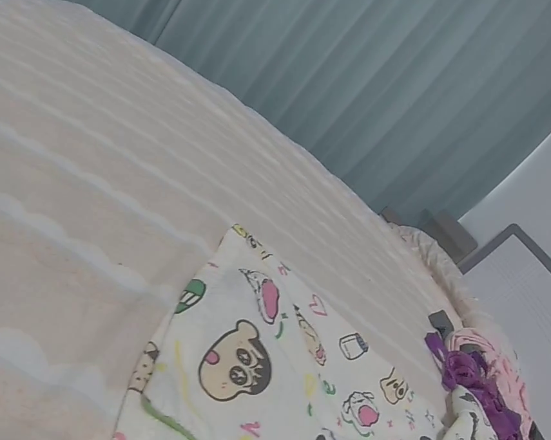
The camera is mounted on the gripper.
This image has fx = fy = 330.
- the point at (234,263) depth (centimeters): 26
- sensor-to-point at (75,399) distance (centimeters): 10
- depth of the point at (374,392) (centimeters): 30
